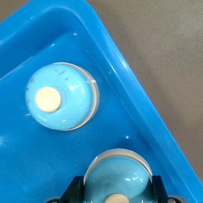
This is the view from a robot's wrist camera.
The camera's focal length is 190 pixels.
[request] I'd like the distance from the camera to the loose bell at pixel (61, 102).
(A) 0.079 m
(B) 0.147 m
(C) 0.273 m
[reply] B
[request] I'd like to know the width of the loose bell at pixel (61, 102).
(A) 0.122 m
(B) 0.062 m
[reply] B
